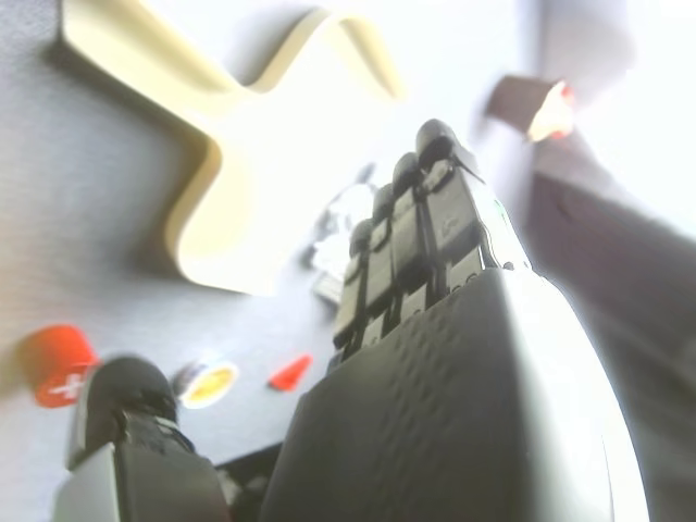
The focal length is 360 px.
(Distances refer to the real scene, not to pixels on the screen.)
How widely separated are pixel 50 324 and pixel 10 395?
0.046 m

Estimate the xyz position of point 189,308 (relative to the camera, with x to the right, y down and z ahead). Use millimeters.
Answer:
(-119, 20, 234)

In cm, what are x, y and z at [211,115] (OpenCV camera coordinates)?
(-7.5, -7.6, 16.7)

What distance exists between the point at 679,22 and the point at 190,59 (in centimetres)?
37.8

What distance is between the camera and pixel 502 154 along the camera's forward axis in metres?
0.472

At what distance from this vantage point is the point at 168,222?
0.187 metres

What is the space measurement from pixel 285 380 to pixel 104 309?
230 mm

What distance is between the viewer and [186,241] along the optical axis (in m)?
0.185

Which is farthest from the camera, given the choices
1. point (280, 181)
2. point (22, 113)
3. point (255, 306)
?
point (255, 306)

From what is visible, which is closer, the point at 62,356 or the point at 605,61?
the point at 62,356

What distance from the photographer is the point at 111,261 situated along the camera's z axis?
0.178 meters

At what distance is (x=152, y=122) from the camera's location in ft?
0.520

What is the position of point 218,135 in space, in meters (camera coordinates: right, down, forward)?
(-0.074, -0.068, 0.172)

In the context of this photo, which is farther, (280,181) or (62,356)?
(280,181)

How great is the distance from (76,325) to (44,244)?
51mm

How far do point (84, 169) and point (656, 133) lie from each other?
0.528 metres

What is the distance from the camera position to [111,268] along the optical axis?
18.0 centimetres

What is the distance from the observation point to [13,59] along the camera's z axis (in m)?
0.114

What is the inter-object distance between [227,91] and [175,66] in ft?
0.083

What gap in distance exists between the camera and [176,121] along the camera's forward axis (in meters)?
0.165

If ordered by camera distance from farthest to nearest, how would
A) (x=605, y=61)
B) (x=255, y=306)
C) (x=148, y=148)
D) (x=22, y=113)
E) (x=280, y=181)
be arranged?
(x=605, y=61) > (x=255, y=306) > (x=280, y=181) > (x=148, y=148) > (x=22, y=113)

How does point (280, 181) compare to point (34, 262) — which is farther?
point (280, 181)

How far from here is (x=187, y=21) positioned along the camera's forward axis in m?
0.147
